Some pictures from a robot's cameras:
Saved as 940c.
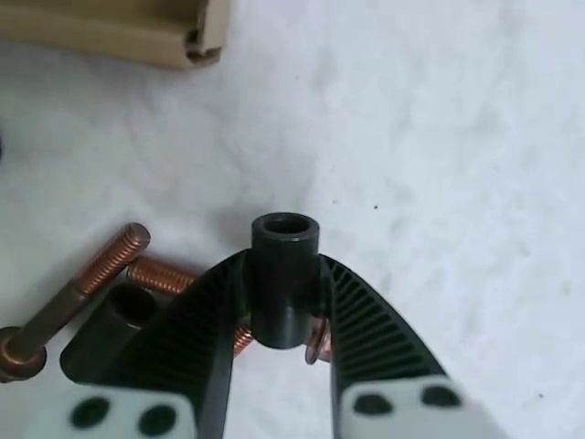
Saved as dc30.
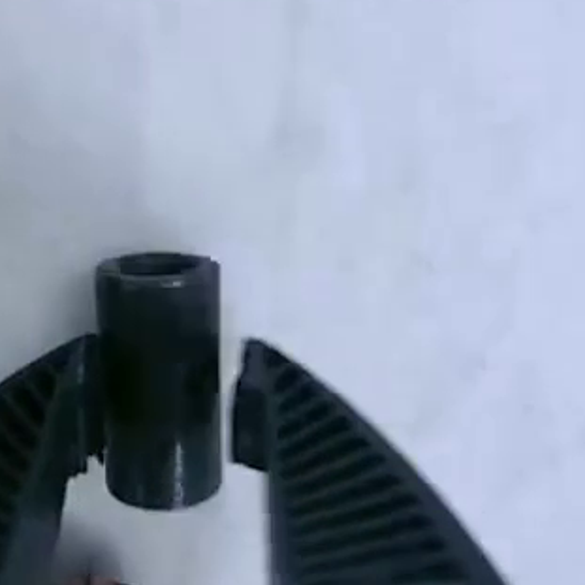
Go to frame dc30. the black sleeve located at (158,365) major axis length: 0.037 m
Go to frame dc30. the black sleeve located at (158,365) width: 0.017 m
